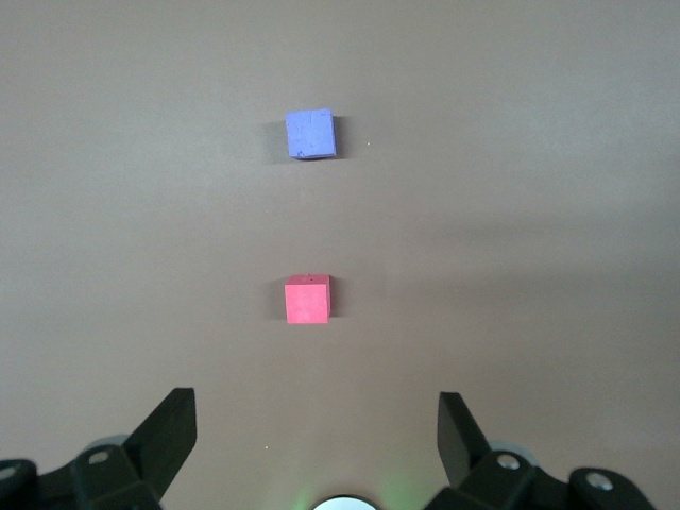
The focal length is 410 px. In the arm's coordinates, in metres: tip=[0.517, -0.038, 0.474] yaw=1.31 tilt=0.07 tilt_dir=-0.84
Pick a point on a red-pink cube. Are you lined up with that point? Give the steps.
Red-pink cube: at (308, 291)
Going straight down, the gripper lands at: (348, 254)
Gap right in the picture ≈ -0.056 m
Gap up in the picture ≈ -0.045 m
Picture right, in the arm's axes = (cos(yaw), sin(yaw)) = (cos(1.31), sin(1.31)) = (0.258, 0.966)
Picture up, in the arm's axes = (-sin(yaw), cos(yaw)) = (-0.966, 0.258)
Move = gap right · picture right + gap up · picture up = -0.056 · (0.258, 0.966) + (-0.045) · (-0.966, 0.258) = (0.029, -0.066) m
New position = tip + move = (0.517, -0.038) + (0.029, -0.066) = (0.546, -0.104) m
Distance to move = √(0.029² + (-0.066)²) = 0.072 m
Lined up (within 0.02 m)? 0.072 ≥ 0.02, so no
